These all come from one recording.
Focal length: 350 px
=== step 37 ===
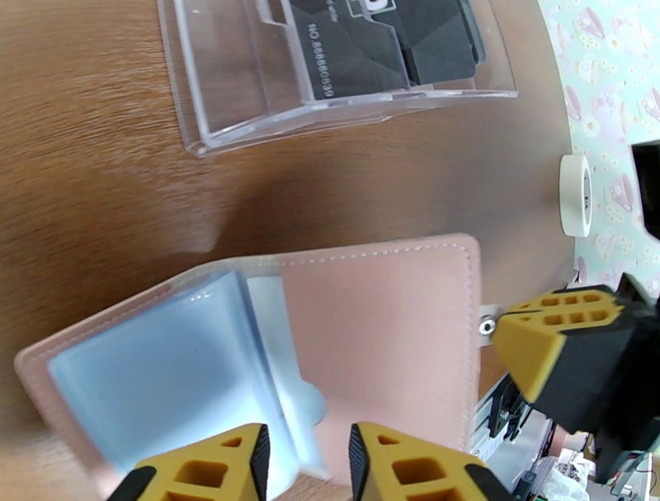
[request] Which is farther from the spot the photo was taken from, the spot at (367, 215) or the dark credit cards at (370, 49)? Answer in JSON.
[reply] {"answer": "spot at (367, 215)"}
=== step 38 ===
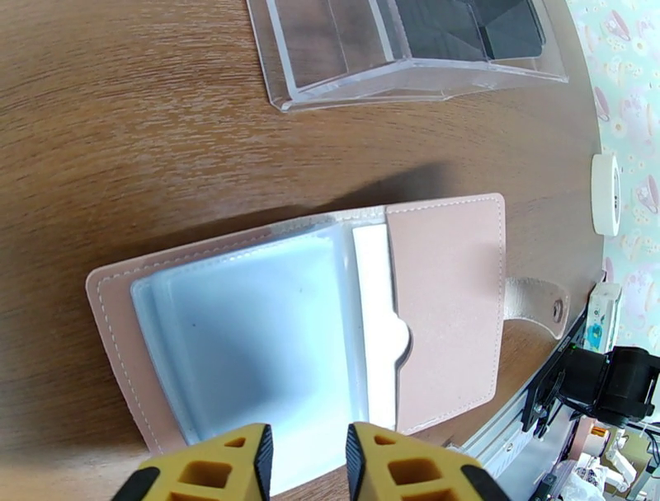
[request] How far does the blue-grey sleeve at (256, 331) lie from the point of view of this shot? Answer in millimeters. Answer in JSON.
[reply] {"answer_mm": 89}
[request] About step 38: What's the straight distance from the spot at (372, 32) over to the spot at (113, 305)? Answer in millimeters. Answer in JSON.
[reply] {"answer_mm": 134}
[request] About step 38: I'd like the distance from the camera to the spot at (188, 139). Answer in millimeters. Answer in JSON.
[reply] {"answer_mm": 91}
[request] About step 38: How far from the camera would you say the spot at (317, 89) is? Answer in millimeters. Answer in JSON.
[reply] {"answer_mm": 96}
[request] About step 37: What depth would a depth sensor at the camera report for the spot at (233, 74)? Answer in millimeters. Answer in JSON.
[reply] {"answer_mm": 106}
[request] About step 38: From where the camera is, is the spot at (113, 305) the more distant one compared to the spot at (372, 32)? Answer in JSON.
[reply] {"answer": false}
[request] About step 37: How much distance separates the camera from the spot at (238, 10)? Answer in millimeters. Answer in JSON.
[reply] {"answer_mm": 102}
